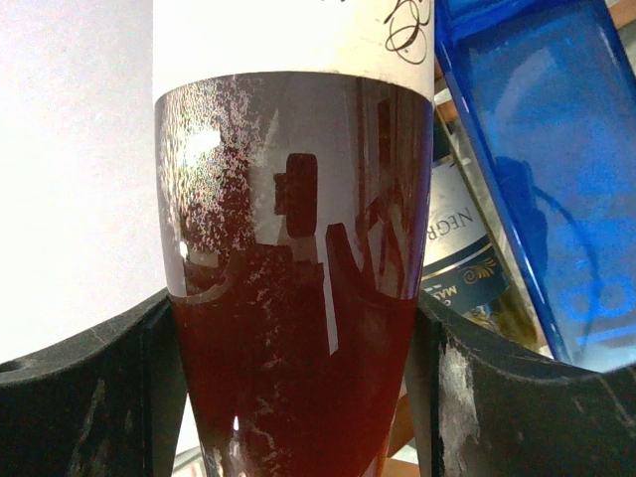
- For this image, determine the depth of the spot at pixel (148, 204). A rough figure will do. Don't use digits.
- seven hundred forty-seven millimetres
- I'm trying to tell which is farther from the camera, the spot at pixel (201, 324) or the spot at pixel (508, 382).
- the spot at pixel (201, 324)
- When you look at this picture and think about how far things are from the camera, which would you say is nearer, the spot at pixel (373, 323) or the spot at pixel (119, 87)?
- the spot at pixel (373, 323)
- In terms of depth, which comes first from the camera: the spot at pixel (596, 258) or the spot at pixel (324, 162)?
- the spot at pixel (324, 162)
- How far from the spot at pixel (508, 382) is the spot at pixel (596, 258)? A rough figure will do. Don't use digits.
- one hundred twenty-four millimetres
